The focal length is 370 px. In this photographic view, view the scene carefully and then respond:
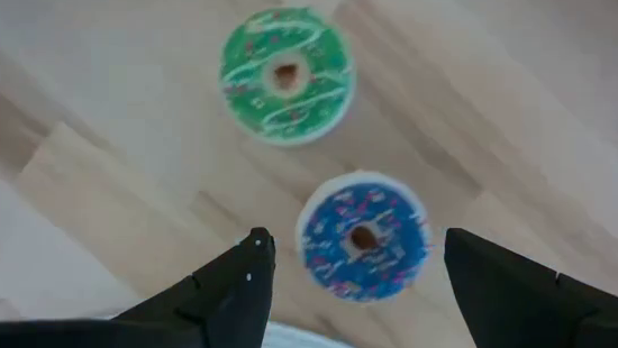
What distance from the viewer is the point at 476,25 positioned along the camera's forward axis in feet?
0.447

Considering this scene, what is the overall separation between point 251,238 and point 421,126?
0.081 metres

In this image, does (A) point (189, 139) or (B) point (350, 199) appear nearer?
(B) point (350, 199)

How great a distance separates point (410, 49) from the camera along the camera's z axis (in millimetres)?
139

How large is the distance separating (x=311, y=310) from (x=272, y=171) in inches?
2.40

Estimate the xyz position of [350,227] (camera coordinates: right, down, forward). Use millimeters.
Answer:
(15, 19, 130)

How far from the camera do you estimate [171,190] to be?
0.503 ft

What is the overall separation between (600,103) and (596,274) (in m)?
0.068

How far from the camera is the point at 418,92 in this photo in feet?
0.461

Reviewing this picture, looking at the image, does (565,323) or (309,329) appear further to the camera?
(309,329)

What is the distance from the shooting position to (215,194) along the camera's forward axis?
0.152m

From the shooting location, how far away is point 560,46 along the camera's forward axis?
0.134 meters

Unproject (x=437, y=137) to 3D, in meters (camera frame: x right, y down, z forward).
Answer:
(0.051, -0.014, 0.142)

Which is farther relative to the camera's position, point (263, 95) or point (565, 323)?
point (263, 95)

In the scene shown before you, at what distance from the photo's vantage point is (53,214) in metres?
0.159

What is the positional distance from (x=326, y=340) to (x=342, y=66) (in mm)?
110

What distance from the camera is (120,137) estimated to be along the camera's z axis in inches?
6.03

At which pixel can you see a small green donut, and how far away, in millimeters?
[288,78], 129 millimeters

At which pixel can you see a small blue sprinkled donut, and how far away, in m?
[361,236], 0.130 m
